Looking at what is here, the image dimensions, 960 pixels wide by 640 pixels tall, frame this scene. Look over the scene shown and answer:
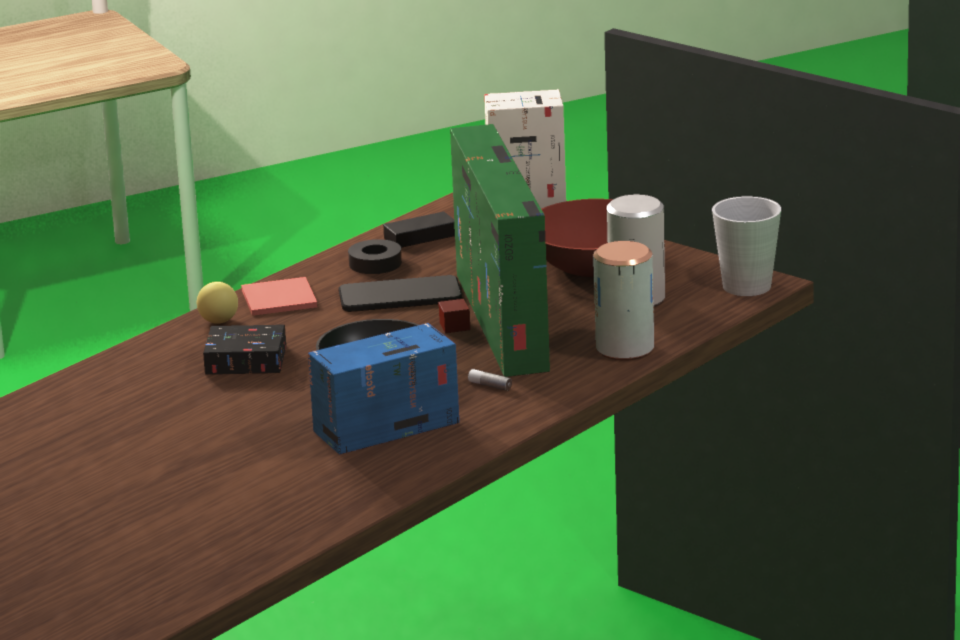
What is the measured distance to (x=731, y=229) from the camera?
348.8 cm

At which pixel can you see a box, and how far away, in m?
[420,229], 3.708 m

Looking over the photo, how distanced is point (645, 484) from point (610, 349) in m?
0.946

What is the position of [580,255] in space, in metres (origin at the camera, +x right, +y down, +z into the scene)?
(0.119, -0.076, 3.544)

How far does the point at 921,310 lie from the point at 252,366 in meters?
0.952

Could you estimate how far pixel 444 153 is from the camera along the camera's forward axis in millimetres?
6071

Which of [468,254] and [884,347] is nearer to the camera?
[468,254]

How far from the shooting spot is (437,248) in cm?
370.0

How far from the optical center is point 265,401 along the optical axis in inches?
130.54

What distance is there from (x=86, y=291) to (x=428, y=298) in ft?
6.768

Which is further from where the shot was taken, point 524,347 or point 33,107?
point 33,107

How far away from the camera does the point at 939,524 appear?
3949mm

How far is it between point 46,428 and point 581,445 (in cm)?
168.2

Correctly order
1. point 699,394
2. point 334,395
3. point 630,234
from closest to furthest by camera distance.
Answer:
point 334,395 < point 630,234 < point 699,394

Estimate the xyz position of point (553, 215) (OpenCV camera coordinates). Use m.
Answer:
(0.090, -0.128, 3.669)

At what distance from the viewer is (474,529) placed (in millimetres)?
4580

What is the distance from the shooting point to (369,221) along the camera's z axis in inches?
226.39

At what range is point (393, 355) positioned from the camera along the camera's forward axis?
3.185 metres
